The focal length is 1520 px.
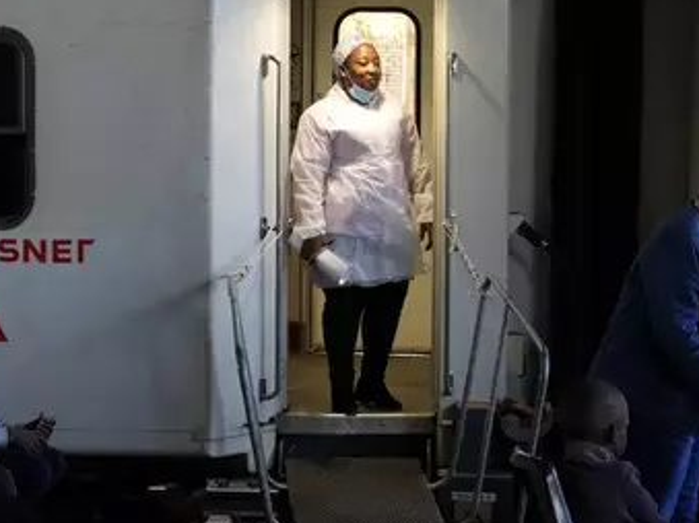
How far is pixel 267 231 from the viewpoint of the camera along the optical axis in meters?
6.06

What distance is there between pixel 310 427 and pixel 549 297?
112 cm

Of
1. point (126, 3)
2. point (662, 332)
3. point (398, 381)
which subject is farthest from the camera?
point (398, 381)

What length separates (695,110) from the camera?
19.8 ft

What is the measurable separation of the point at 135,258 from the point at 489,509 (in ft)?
5.53

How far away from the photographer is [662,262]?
4.56 m

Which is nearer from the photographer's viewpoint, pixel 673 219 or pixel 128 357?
pixel 673 219

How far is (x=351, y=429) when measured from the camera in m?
6.15

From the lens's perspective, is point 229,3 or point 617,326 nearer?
point 617,326

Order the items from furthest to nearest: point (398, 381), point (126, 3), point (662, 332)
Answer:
point (398, 381) > point (126, 3) > point (662, 332)

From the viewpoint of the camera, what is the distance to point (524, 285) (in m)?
6.17

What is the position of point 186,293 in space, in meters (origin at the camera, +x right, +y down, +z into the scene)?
(-0.61, 0.12, 5.74)

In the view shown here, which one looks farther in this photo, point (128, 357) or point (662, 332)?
point (128, 357)

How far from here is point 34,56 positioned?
5706mm

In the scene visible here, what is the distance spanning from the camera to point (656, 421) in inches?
183

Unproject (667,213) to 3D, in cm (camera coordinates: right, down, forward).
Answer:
(131, -20, 628)

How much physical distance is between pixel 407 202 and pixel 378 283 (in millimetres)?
363

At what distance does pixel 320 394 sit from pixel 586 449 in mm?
2955

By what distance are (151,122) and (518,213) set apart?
5.03 feet

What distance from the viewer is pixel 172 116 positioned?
570 centimetres

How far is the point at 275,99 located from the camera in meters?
6.11

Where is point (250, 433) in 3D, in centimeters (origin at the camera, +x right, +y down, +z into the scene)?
(-36, 62, 549)

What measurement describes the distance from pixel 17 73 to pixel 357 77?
140 cm
